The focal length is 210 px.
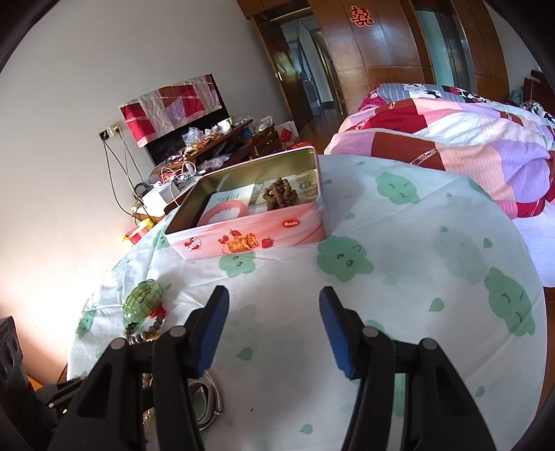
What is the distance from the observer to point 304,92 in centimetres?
313.6

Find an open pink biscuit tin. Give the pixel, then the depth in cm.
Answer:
(250,239), 22.7 cm

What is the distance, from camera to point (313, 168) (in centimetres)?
31.4

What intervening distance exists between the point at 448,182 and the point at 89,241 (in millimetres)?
1691

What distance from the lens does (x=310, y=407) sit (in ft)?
0.328

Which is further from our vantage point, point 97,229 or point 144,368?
point 97,229

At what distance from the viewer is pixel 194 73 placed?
4.928ft

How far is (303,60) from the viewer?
2991mm

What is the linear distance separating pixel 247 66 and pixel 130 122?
183.8 cm

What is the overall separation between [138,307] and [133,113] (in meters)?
1.449

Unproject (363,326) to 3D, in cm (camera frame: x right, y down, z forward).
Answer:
(3.9, 3.8, 7.8)

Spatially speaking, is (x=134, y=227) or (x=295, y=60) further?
(x=295, y=60)

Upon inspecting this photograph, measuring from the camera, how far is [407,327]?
0.114 m

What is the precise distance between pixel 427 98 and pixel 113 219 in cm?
186.7

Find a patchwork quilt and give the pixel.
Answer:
(451, 139)

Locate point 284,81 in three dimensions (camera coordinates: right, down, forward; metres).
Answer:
(0.213, -2.378, 2.600)

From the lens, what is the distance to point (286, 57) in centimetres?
260.3

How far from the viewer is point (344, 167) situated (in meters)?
0.304

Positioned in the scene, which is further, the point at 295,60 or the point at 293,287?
the point at 295,60
